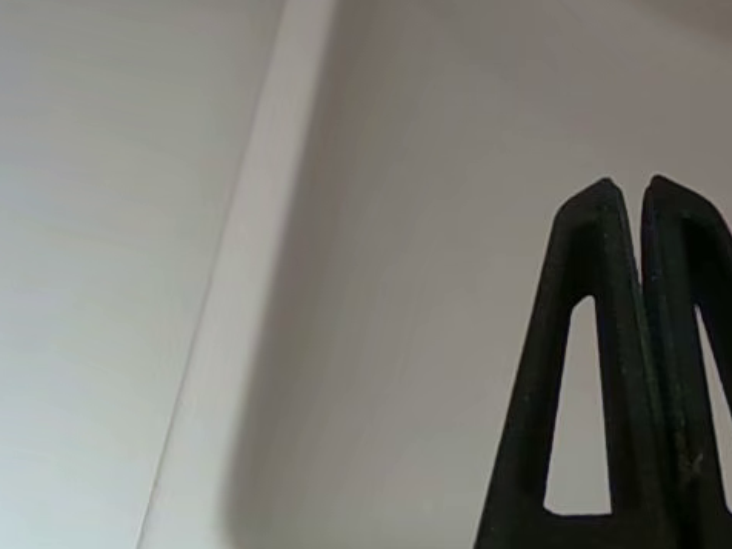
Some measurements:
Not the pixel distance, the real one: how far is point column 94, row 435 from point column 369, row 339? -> Around 8.7 cm.
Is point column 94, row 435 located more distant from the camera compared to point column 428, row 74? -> Nope.
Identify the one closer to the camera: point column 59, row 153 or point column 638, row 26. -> Point column 59, row 153.
